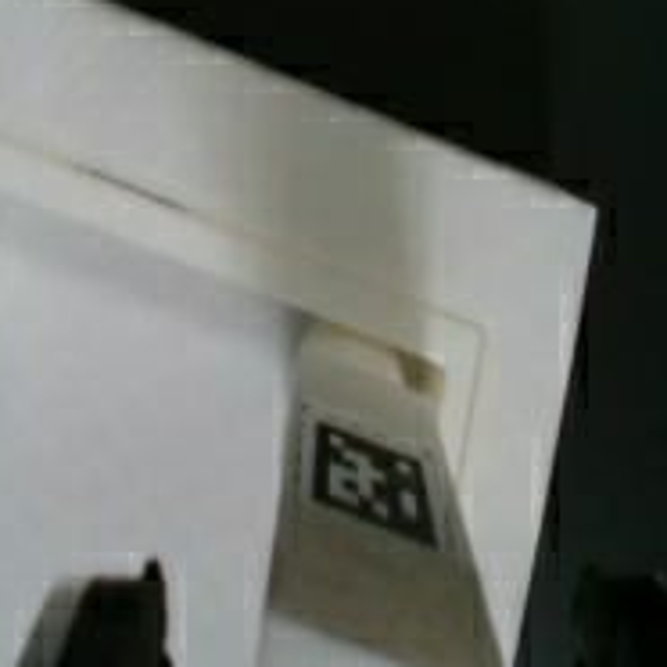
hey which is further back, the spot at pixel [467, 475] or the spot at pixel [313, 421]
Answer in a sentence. The spot at pixel [467, 475] is more distant.
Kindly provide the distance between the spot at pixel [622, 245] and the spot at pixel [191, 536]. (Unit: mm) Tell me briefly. Roughly 128 mm in a straight line.
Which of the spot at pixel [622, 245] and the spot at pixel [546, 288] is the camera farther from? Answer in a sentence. The spot at pixel [622, 245] is farther.
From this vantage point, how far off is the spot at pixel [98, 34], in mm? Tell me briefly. Maybe 120 mm.
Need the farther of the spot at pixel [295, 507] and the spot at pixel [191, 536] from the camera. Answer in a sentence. The spot at pixel [191, 536] sits farther back.
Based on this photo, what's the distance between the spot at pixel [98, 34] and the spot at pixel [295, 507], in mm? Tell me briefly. ~75 mm
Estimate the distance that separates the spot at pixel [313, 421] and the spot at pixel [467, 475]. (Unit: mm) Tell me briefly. About 46 mm.
